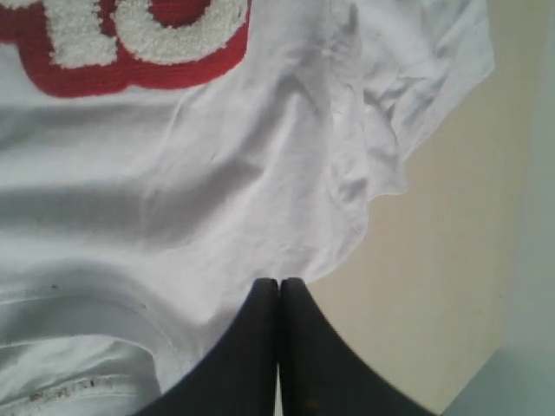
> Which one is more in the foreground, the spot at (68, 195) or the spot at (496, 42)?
The spot at (68, 195).
